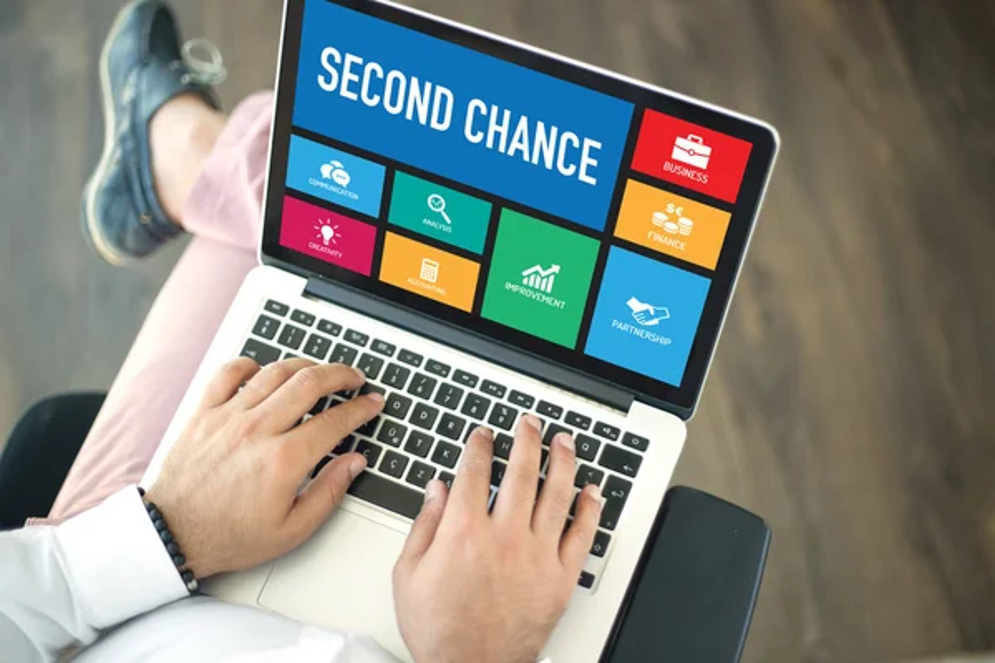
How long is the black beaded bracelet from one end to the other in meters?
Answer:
0.074
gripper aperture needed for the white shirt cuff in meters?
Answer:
0.071
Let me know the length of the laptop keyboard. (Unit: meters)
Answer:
0.274
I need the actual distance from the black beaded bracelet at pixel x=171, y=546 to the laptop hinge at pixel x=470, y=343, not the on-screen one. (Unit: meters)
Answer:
0.241
